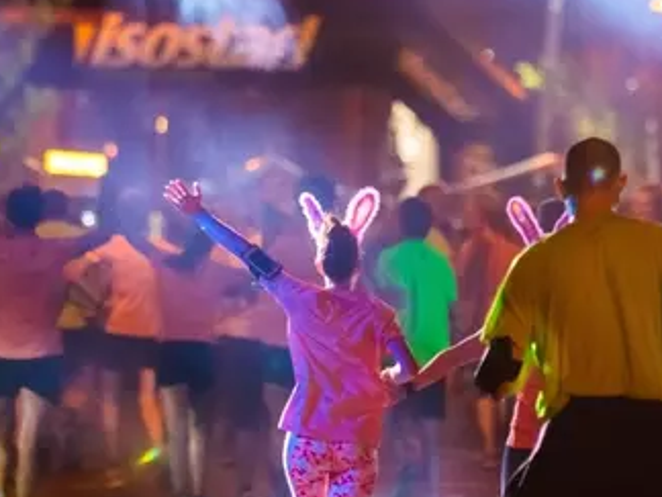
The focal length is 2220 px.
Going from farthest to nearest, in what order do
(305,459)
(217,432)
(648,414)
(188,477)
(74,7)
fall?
(74,7), (217,432), (188,477), (305,459), (648,414)

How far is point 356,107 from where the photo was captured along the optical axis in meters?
39.0

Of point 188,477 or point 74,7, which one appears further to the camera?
point 74,7

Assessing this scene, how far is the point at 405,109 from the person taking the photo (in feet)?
140

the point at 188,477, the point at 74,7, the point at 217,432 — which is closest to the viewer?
the point at 188,477

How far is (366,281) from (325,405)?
19.4 feet

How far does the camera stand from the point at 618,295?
6.51 meters

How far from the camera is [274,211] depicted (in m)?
14.4

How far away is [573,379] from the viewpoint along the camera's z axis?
6.53 m

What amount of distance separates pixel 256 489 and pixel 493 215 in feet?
12.3

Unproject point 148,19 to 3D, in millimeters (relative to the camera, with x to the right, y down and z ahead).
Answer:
(-3088, -3865, 37422)

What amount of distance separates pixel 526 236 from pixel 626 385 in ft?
11.0

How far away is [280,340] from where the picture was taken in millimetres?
14346

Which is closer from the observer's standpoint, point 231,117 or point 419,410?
point 419,410

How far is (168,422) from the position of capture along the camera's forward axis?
13895 mm

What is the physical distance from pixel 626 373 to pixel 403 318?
25.6ft

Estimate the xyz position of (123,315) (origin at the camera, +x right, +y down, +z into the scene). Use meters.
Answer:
(-1.39, 0.45, 14.89)

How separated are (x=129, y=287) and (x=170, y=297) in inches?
30.0

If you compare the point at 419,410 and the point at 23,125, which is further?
the point at 23,125

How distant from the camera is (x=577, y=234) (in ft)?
21.8

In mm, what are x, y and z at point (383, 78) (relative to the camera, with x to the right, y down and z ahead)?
(917, -2986, 39019)

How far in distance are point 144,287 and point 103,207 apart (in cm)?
61

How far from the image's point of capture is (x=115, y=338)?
15.1 m
